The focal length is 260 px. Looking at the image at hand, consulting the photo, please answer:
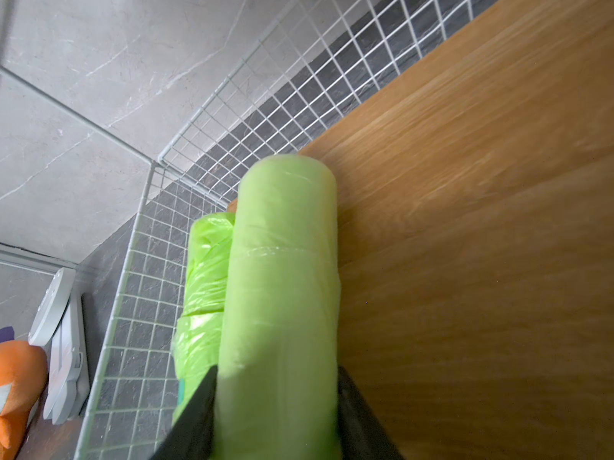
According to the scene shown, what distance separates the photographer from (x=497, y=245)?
0.103m

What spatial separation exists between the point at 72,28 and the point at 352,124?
0.958ft

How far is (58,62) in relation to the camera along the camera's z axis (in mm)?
251

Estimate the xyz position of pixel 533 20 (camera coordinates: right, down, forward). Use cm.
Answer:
(9.7, -8.4, 12.3)

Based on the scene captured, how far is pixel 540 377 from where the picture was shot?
8.6 centimetres

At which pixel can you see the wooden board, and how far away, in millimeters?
[484,238], 106 millimeters

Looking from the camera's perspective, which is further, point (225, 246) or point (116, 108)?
point (116, 108)

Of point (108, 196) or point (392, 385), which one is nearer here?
point (392, 385)

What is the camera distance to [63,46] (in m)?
0.241

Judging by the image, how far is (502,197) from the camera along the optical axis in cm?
10.7

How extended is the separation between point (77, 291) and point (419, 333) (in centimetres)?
59.3

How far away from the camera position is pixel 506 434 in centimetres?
8.6

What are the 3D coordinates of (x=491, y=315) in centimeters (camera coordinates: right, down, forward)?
(6.3, 2.8, 9.7)

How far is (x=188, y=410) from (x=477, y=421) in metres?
0.091

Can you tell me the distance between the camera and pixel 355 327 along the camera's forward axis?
0.124 meters

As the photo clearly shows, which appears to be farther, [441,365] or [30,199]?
[30,199]

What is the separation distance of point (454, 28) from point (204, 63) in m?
0.226

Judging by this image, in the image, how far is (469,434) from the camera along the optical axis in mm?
90
